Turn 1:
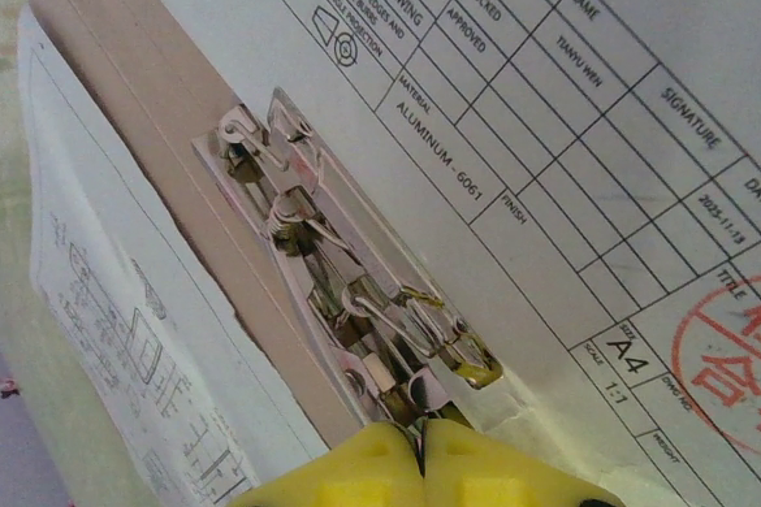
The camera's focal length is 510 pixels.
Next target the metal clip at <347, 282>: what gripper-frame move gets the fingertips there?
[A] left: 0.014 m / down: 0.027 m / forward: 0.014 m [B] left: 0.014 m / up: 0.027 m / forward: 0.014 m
B
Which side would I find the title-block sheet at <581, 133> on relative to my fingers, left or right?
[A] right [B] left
A
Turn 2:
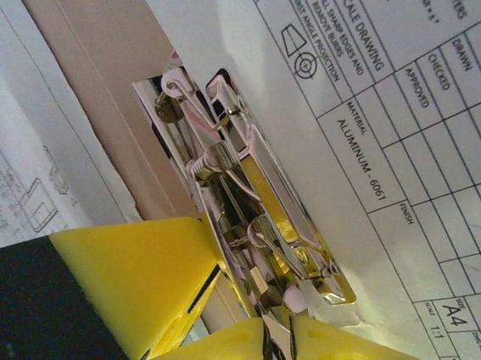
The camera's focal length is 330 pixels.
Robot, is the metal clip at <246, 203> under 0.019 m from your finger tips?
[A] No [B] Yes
A
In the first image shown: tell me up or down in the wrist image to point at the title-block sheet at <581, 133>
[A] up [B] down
A
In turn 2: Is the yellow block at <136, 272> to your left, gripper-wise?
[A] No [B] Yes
B
